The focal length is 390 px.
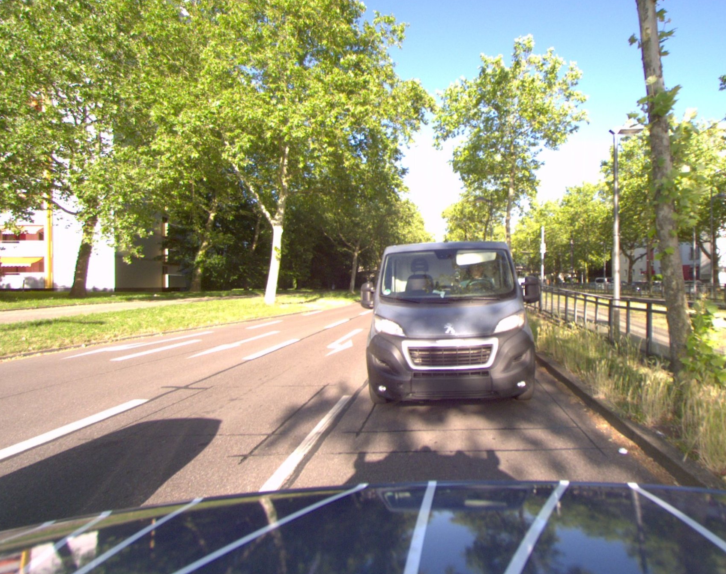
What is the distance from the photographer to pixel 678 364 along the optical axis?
3.58 metres

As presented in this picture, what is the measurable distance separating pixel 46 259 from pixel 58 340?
35450mm

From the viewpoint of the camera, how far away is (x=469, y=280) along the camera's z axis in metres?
5.84

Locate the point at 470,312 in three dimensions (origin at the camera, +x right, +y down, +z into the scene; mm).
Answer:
(1341, 308, 4601)

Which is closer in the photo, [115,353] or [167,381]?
[167,381]

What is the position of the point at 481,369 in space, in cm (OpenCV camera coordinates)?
(128, 88, 401)

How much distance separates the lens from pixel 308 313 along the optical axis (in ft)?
75.6

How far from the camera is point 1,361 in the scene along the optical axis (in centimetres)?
1051

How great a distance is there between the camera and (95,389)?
25.5ft

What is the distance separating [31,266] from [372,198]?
3166cm

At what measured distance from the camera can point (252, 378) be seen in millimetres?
7844

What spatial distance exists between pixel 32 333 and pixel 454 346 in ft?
44.2

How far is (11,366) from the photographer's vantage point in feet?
34.0

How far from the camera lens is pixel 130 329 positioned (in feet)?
47.4

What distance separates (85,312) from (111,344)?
6680mm

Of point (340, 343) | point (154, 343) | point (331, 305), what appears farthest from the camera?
point (331, 305)

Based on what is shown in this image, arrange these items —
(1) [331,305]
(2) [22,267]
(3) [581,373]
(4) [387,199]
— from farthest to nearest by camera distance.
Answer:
(2) [22,267] → (1) [331,305] → (4) [387,199] → (3) [581,373]

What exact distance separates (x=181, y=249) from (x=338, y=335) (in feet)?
108

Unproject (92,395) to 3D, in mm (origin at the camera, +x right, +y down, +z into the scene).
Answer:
(-4332, 1776, 7376)

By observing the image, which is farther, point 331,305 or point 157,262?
point 157,262

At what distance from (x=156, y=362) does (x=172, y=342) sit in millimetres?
3446

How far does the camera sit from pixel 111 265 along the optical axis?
39510mm

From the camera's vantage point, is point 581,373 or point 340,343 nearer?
point 581,373
